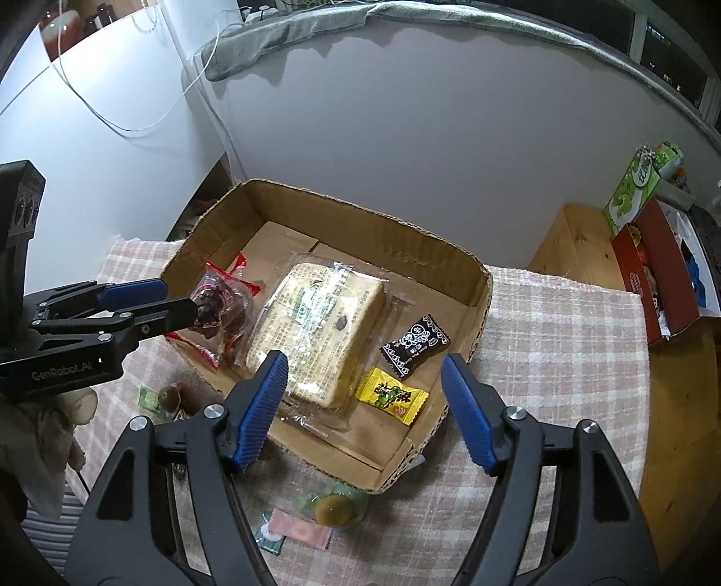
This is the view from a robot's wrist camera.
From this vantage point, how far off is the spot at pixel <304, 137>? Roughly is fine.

I'd estimate 611 millimeters.

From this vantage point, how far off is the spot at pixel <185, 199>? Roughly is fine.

I'd estimate 576 millimeters.

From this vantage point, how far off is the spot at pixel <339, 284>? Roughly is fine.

I'd estimate 212 millimeters.

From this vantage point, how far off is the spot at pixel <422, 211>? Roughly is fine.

I'd estimate 761 millimeters.

